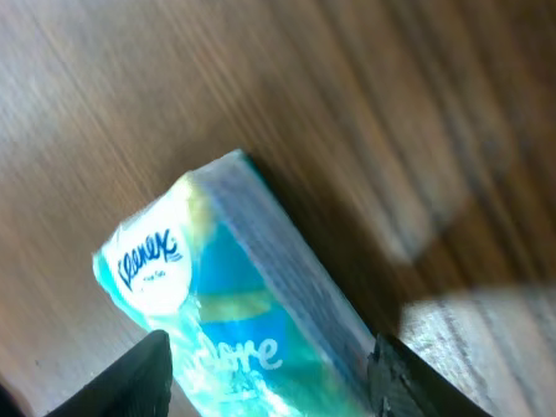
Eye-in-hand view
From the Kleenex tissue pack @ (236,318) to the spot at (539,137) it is 7.2 cm.
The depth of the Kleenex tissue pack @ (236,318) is 9.1 cm.
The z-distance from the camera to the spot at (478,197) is 8.7 cm.
